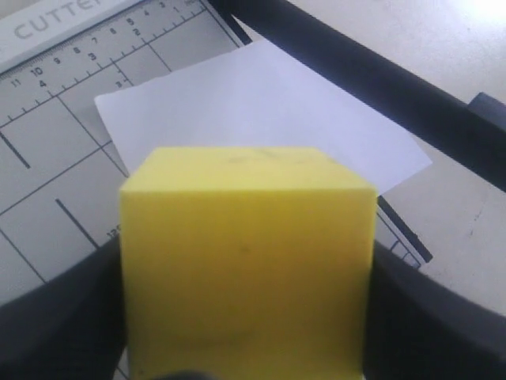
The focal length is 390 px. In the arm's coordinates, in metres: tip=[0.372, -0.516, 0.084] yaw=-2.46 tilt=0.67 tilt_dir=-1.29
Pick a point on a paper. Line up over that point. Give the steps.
Paper: at (250, 96)
Where the gripper would land: (256, 276)
Error right in the picture ≈ 0.016 m
Error up in the picture ≈ 0.091 m
Picture right, in the arm's axes = (cos(yaw), sin(yaw)) = (cos(-2.46), sin(-2.46)) = (-0.777, -0.630)
Picture up, in the arm's axes = (-sin(yaw), cos(yaw)) = (0.630, -0.777)
Move = error right * picture right + error up * picture up = 0.016 * (-0.777, -0.630) + 0.091 * (0.630, -0.777) = (0.045, -0.081) m
New position = tip + move = (0.372, -0.516) + (0.045, -0.081) = (0.417, -0.597) m
Length of the move = sqrt(0.045^2 + (-0.081)^2) = 0.093 m
Lined up to begin with (within 0.02 m)? 0.093 >= 0.02, so no
